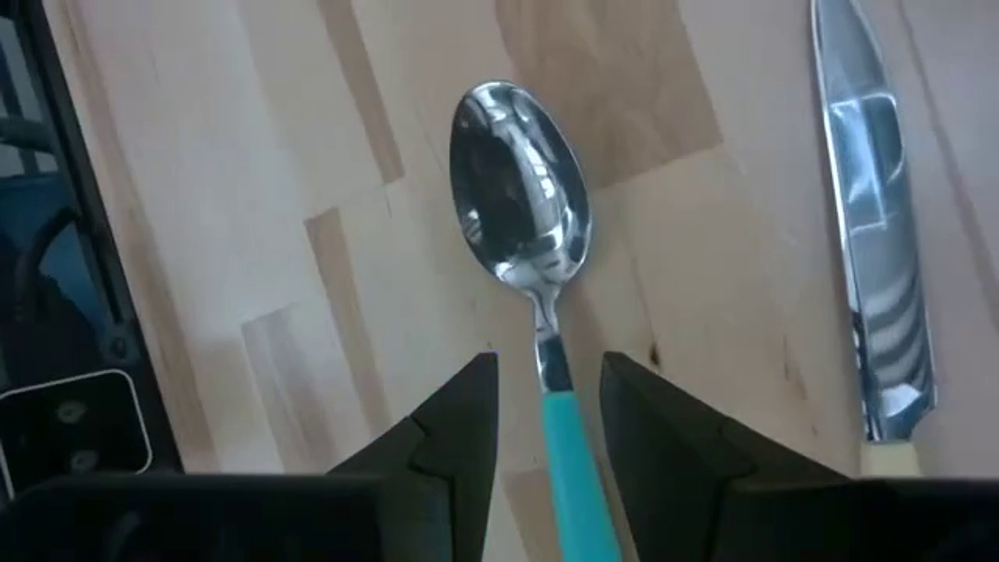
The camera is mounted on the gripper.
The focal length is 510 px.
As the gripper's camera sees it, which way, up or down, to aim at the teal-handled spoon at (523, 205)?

To aim directly at the teal-handled spoon at (523, 205), the end effector must shift, in its own camera frame, up.

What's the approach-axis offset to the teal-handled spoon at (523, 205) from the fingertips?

Along the gripper's pointing direction, the teal-handled spoon at (523, 205) lies ahead of the fingertips by 3.8cm.

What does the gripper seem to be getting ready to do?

Pick up the spoon

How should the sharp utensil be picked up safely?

By its handle, avoiding the blade

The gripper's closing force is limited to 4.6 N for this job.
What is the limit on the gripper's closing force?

4.6 N

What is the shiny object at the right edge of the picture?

A knife

